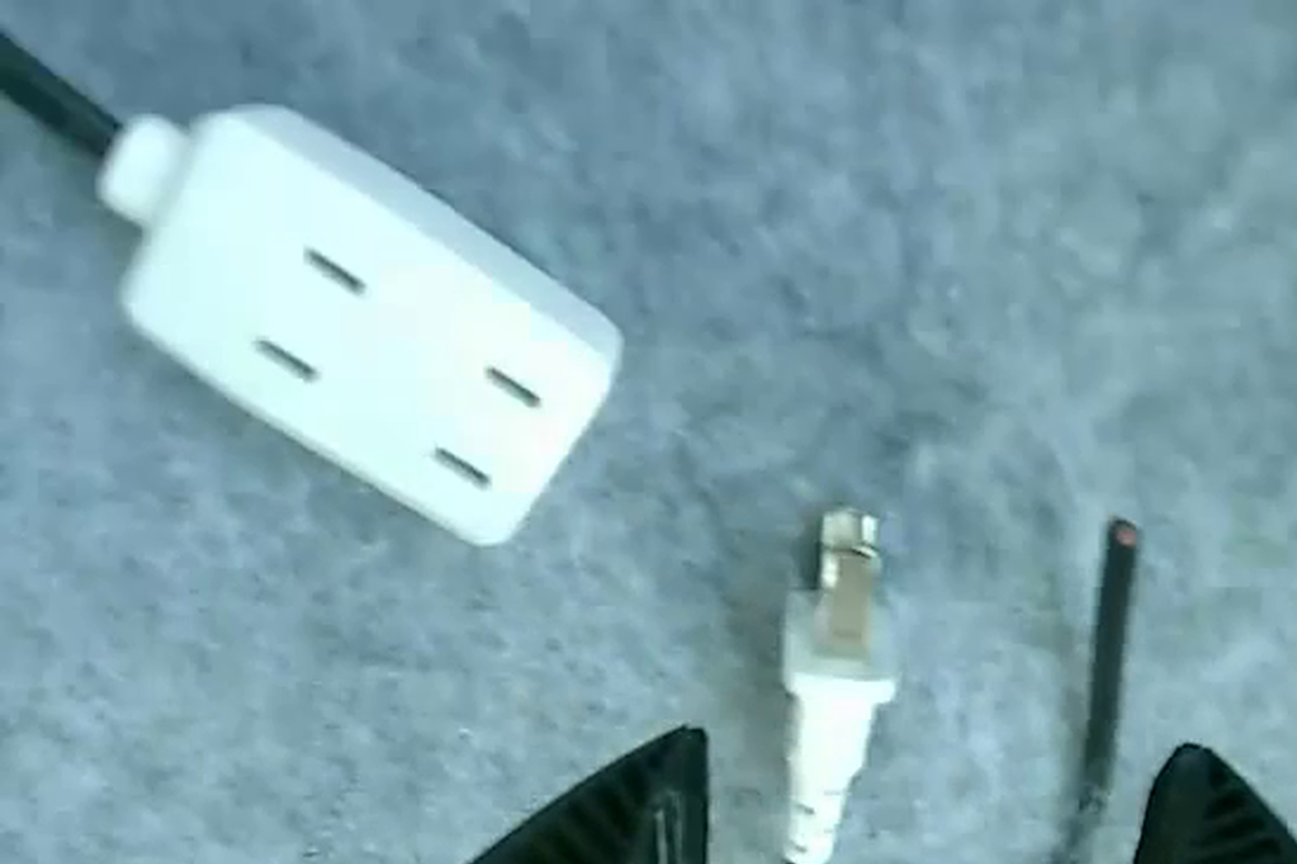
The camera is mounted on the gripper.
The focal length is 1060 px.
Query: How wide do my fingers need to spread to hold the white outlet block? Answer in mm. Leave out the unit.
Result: 33
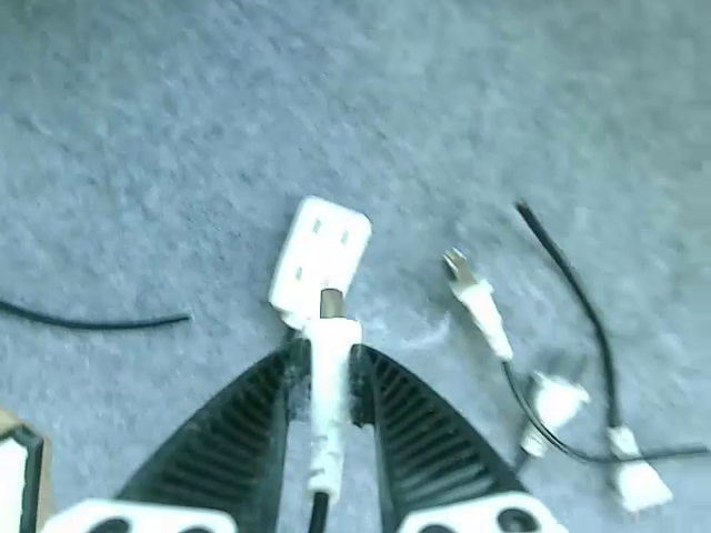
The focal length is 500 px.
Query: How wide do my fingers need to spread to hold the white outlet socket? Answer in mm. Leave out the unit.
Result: 32
